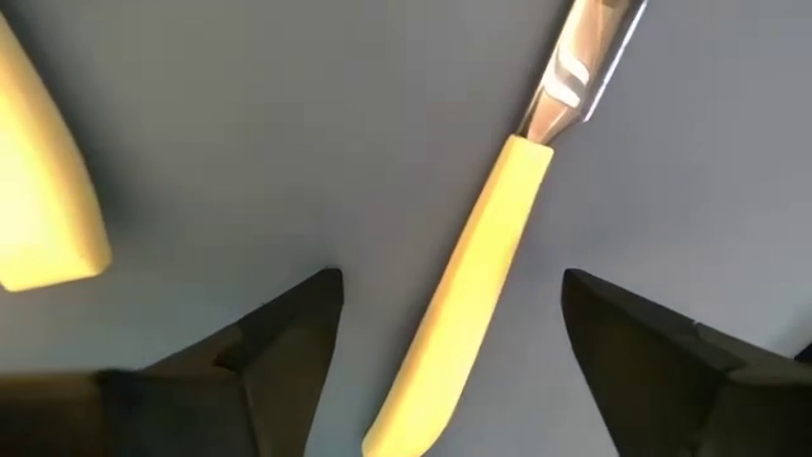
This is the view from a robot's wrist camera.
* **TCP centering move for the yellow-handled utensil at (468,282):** right 0.1 inches / up 0.4 inches
